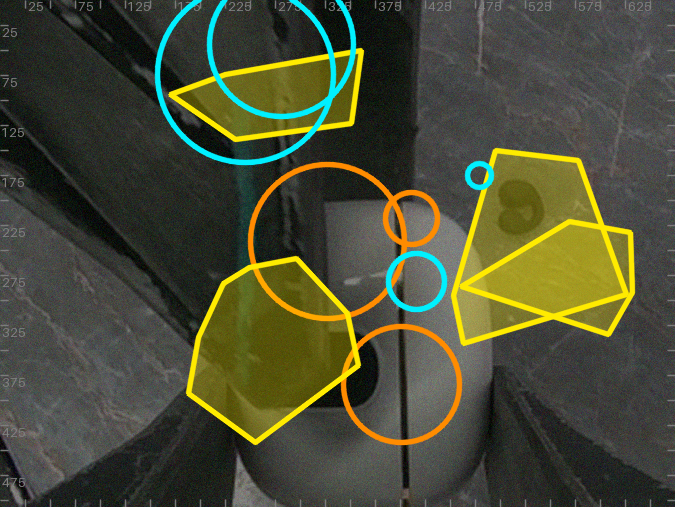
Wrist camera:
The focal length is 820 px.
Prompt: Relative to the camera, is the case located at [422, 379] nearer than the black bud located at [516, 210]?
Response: yes

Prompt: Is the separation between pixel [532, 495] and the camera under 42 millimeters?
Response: no

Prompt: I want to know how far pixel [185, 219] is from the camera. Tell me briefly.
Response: Roughly 107 millimeters from the viewpoint.

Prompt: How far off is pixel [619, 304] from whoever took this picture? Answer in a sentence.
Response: It's roughly 365 millimeters from the lens.

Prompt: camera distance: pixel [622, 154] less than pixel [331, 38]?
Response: no

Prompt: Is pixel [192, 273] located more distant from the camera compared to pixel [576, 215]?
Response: no

